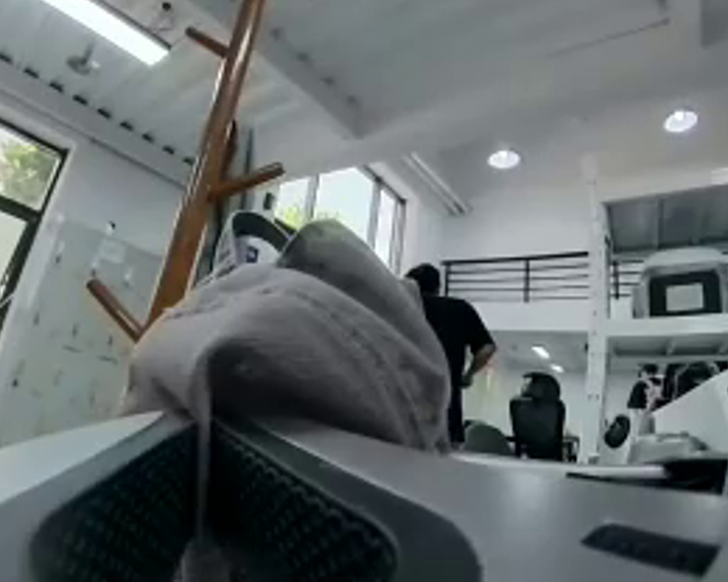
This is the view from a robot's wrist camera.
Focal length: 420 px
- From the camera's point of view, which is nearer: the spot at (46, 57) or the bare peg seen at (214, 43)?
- The bare peg seen at (214, 43).
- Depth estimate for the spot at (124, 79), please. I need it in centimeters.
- 245.3 cm.
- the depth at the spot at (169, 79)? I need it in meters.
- 2.465 m.
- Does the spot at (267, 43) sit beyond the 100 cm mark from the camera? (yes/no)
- Yes.
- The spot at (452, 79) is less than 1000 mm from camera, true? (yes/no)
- No.
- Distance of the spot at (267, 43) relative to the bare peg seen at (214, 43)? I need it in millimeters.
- 1837 mm.
